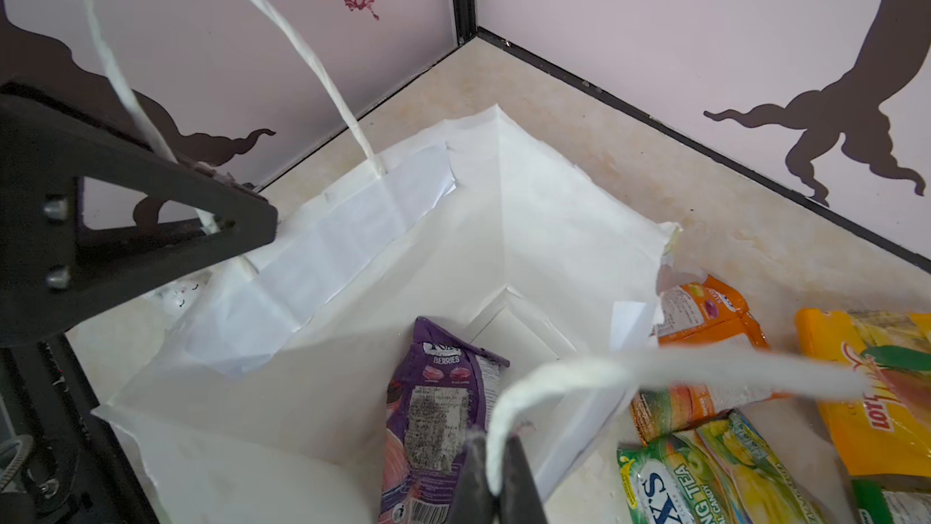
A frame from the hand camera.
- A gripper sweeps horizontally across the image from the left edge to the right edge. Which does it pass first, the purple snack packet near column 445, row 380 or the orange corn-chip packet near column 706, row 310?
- the purple snack packet
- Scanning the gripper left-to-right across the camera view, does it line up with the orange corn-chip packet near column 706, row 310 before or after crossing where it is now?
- after
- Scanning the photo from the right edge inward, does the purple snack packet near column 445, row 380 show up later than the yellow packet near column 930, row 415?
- yes
